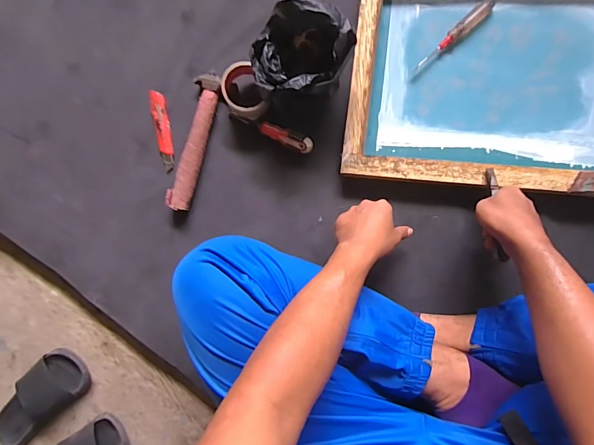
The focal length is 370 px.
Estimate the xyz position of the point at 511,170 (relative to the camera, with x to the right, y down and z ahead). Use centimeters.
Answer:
(34.4, -8.2, 57.3)

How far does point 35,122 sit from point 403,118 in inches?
30.22

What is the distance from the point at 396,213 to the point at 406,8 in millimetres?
363

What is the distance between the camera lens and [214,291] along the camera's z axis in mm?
481

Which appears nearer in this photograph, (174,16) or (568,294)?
(568,294)

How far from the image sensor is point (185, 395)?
0.757m

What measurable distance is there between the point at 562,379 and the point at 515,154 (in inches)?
14.99

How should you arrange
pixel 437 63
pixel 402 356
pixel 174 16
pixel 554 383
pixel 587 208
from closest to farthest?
1. pixel 554 383
2. pixel 402 356
3. pixel 587 208
4. pixel 437 63
5. pixel 174 16

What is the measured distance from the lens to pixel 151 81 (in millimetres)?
760

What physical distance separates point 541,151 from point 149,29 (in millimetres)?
758

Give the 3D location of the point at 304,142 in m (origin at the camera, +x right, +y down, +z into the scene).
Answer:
(0.016, -0.140, 0.667)

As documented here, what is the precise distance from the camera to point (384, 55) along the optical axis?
669 mm

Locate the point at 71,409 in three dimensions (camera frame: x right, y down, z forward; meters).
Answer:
(-0.467, 0.391, 0.791)

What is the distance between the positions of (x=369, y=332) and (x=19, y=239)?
764 millimetres

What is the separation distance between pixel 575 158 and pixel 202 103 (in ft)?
2.156

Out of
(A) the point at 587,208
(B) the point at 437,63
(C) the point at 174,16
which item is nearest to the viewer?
(A) the point at 587,208

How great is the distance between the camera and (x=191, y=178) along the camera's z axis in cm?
71.7

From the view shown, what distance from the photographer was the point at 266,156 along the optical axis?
2.335ft

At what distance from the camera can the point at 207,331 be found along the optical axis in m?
0.476

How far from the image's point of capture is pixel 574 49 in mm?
580

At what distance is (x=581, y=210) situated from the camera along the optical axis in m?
0.568

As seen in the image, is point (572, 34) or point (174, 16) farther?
point (174, 16)
